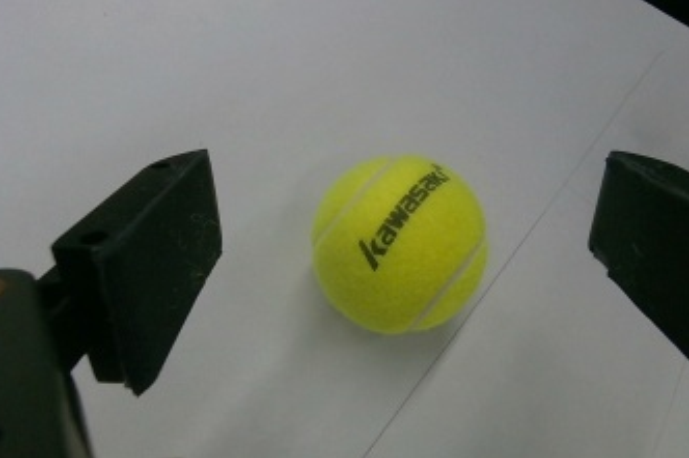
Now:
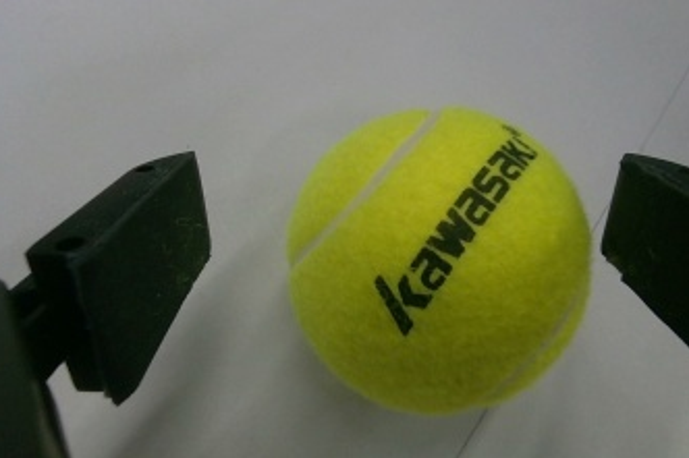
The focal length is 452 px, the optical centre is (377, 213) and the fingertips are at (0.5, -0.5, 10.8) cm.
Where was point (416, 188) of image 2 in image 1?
[379, 195]
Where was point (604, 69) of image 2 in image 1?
[537, 129]
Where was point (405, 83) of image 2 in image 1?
[387, 142]
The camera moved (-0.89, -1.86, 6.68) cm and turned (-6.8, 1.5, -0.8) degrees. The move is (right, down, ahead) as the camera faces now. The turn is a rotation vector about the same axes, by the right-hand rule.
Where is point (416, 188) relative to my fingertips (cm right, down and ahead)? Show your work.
Match in image 1: (379, 195)
Lens distortion: small
Corrected for the turn = (379, 195) rotated by (6.8, -1.5, 0.8) degrees = (368, 141)
Shift in x = 368 - 416 = -48 px
Pixels from centre = 368 - 377 = -9 px
Depth = (focal length * move right - pixels from centre * move ahead) / shift = (452 * (-0.89) - (-9) * 6.68) / (-48) = (-402.28 - (-60.12)) / (-48) = -342.16 / (-48) = 7.1 cm
Right of the camera = (x - centre x) * depth / focal length = (416 - 377) * 7.1 / 452 = 0.6 cm
Down from the camera = (y - centre y) * depth / focal length = (188 - 213) * 7.1 / 452 = -0.4 cm
From the fingertips = (right, down, depth) - fingertips = (0.6, -0.4, 7.1) - (0.5, -0.5, 10.8) = (0.1, 0.1, -3.7) cm
Between the fingers? maybe
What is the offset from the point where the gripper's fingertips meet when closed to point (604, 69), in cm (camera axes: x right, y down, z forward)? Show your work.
Match in image 1: (537, 129)
Lens distortion: small
Corrected for the turn = (537, 129) rotated by (6.8, -1.5, 0.8) degrees = (530, 75)
Shift in x = 530 - 604 = -74 px
Pixels from centre = 530 - 377 = 153 px
Depth = (focal length * move right - pixels from centre * move ahead) / shift = (452 * (-0.89) - 153 * 6.68) / (-74) = (-402.28 - 1022.04) / (-74) = -1424.32 / (-74) = 19.2 cm
Right of the camera = (x - centre x) * depth / focal length = (604 - 377) * 19.2 / 452 = 9.6 cm
Down from the camera = (y - centre y) * depth / focal length = (69 - 213) * 19.2 / 452 = -6.1 cm
From the fingertips = (right, down, depth) - fingertips = (9.6, -6.1, 19.2) - (0.5, -0.5, 10.8) = (9.1, -5.6, 8.4) cm
Between the fingers? no
